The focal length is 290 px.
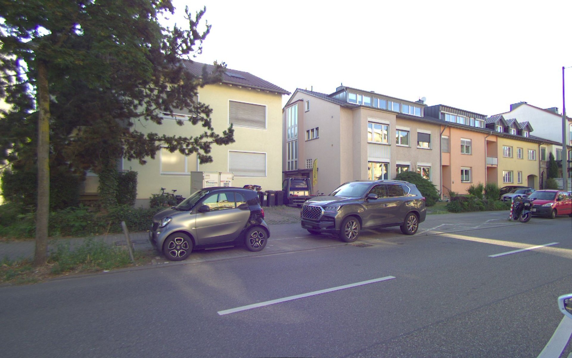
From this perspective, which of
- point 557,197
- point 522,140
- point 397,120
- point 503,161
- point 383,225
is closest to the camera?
point 383,225

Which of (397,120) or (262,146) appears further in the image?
(397,120)

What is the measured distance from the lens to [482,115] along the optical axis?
36.0m

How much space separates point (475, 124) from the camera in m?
35.1

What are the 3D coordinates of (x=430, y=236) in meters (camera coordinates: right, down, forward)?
(4.59, 1.70, 9.49)

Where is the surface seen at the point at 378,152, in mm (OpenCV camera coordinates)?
(7517, -2237, 24312)

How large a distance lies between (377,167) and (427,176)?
6611 millimetres

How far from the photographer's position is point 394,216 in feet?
32.1

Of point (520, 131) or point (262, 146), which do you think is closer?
point (262, 146)

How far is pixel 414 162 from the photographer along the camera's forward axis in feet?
92.4

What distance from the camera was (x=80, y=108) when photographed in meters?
8.97

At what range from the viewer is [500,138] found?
120 ft

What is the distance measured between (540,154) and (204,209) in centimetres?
5275

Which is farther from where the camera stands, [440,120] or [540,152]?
[540,152]

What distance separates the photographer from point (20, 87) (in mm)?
10217

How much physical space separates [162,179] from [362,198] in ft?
40.3

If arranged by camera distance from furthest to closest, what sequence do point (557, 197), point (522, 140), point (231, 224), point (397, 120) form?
point (522, 140)
point (397, 120)
point (557, 197)
point (231, 224)

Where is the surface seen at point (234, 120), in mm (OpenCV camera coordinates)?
(-3507, -3782, 19085)

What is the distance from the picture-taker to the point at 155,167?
16.7 m

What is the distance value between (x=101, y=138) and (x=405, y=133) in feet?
84.6

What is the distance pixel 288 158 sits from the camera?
29.3m

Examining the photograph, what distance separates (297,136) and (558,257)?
75.1 ft

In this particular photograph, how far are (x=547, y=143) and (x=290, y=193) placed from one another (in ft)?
144
